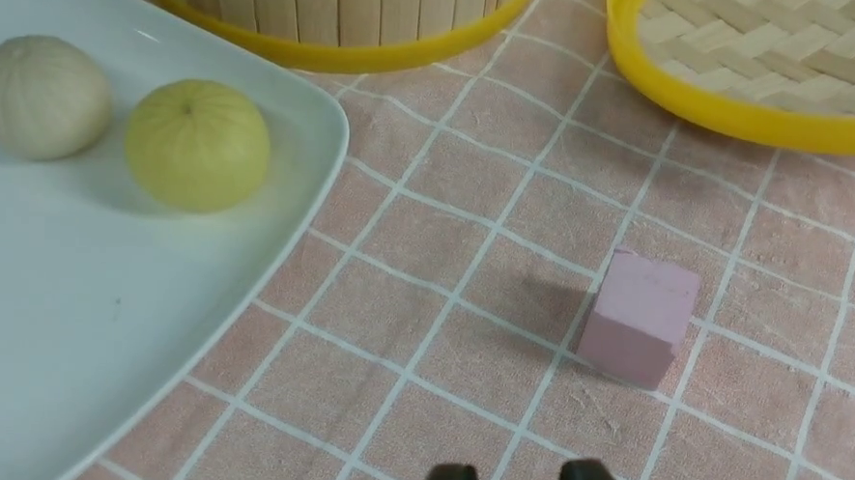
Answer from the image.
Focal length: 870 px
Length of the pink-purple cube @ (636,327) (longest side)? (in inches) That's around 1.9 inches.
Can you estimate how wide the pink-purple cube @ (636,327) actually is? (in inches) It's about 1.4 inches across.
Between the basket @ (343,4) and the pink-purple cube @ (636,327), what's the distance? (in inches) About 8.0 inches.
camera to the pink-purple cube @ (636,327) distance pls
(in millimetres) It's about 320 millimetres away.
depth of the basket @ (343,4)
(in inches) Roughly 15.6 inches.
